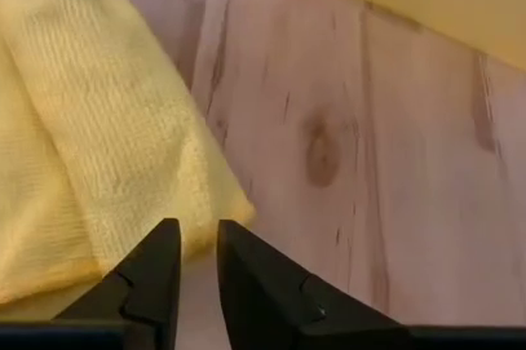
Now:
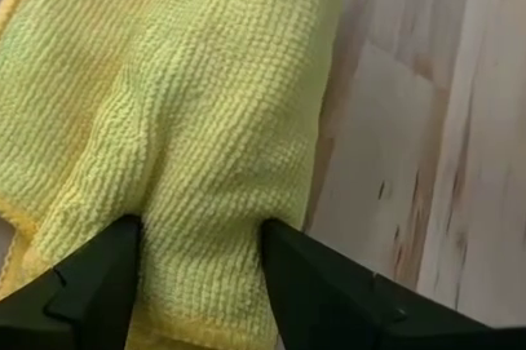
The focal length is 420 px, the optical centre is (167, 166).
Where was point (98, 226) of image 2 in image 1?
moved
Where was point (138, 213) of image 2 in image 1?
moved
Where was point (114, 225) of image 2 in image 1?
on the gripper
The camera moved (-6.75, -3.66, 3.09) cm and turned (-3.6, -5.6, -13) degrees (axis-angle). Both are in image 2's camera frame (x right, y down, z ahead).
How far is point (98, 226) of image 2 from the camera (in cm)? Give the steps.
Match in image 1: it moved, so can't triangulate
Depth ≈ 9.9 cm
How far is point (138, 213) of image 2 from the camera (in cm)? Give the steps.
Match in image 1: it moved, so can't triangulate
Depth ≈ 10.4 cm
